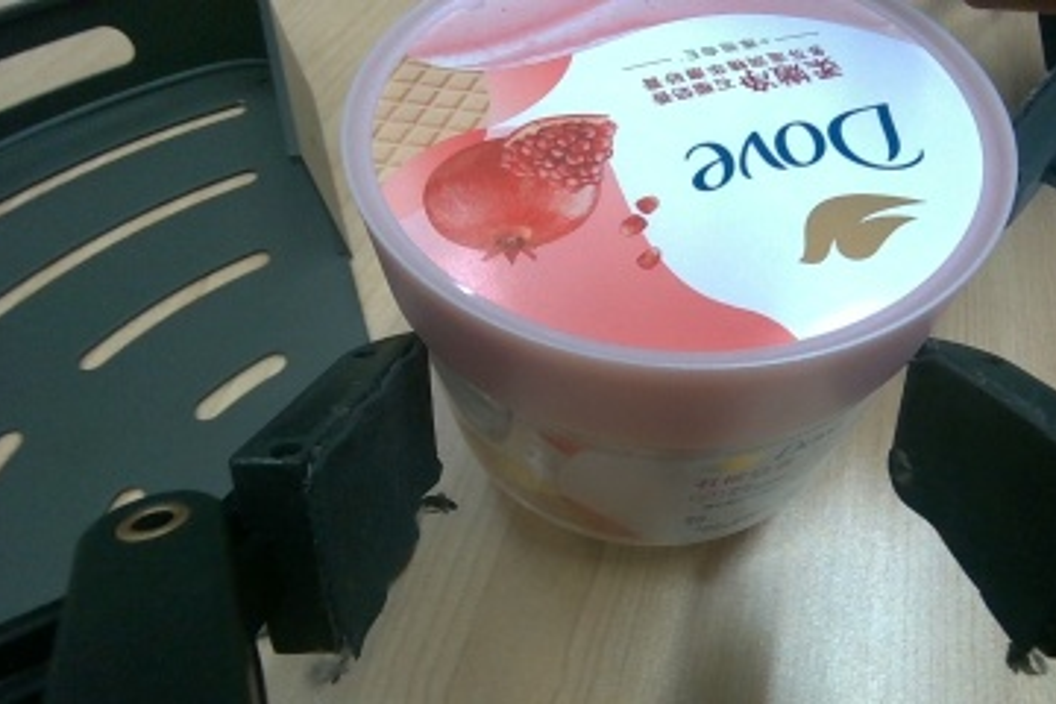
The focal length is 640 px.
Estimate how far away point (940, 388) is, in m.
0.08
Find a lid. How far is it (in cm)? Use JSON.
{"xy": [687, 177], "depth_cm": 7.5}
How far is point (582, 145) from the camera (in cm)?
7.7
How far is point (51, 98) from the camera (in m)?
0.22
